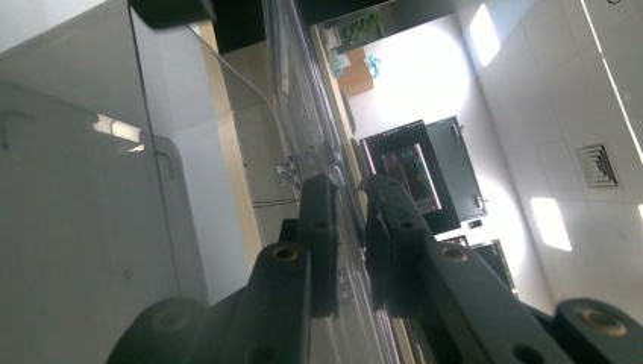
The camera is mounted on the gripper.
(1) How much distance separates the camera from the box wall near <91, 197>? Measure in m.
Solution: Maybe 0.20 meters.
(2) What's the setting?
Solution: It's an indoor room with white walls and a panelled ceiling, like an office or lab.
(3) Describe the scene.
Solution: The view is tilted, with a dark gripper in front of clear plastic panels that look like the sides of a container. Behind them is a bright room with dark screens, a white wall and some greenery. The ceiling has lit panels and a square vent.
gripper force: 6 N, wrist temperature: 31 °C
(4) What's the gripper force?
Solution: The gripper force is 6 N.
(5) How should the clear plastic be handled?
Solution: Grip it gently to avoid scratches or cracks.
